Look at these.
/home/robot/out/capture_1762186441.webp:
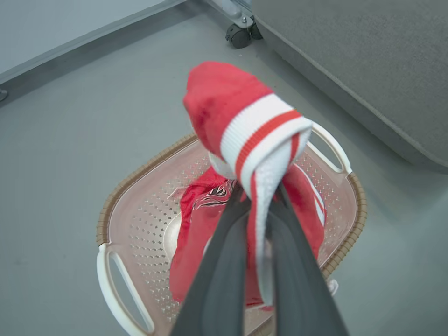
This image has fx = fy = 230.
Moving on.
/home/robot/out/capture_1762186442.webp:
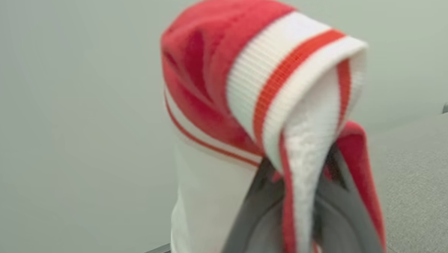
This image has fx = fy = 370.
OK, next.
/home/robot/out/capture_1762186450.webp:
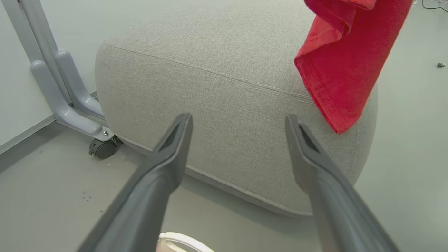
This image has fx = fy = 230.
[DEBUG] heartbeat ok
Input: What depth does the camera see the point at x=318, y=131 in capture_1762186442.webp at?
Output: It's about 7 centimetres away.
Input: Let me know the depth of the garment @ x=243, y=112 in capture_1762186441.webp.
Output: Roughly 7 centimetres.
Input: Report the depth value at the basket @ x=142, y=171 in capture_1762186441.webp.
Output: I'd estimate 31 centimetres.
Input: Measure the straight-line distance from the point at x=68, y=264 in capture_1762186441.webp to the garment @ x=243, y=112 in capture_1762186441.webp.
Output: Close to 49 centimetres.
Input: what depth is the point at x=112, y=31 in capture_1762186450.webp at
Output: I'd estimate 76 centimetres.
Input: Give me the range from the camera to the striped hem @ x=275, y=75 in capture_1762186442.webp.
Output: The striped hem @ x=275, y=75 in capture_1762186442.webp sits about 7 centimetres away.
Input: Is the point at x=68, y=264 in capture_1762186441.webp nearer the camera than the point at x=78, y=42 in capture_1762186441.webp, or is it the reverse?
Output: The point at x=68, y=264 in capture_1762186441.webp is nearer the lens.
